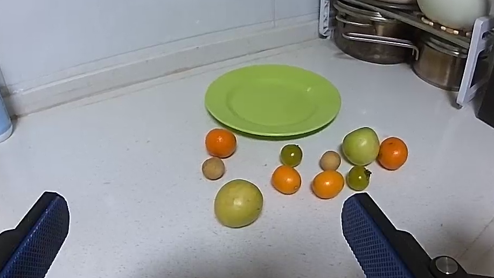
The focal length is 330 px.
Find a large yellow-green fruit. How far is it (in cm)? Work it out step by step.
Location: (237, 200)
Edge pixels: (214, 203), (262, 203)
Size in the image = 262 − 214 = 48 px
Physical size ≈ 4.9 cm
Depth = focal length × physical size ÷ size in the image = 330 × 4.9 ÷ 48 = 33.7 cm
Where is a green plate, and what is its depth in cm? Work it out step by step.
Location: (270, 101)
Edge pixels: (204, 101), (340, 101)
Size in the image = 340 − 204 = 136 px
Physical size ≈ 22.1 cm
Depth = focal length × physical size ÷ size in the image = 330 × 22.1 ÷ 136 = 53.6 cm
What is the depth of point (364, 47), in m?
0.644
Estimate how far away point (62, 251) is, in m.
0.314
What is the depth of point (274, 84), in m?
0.591
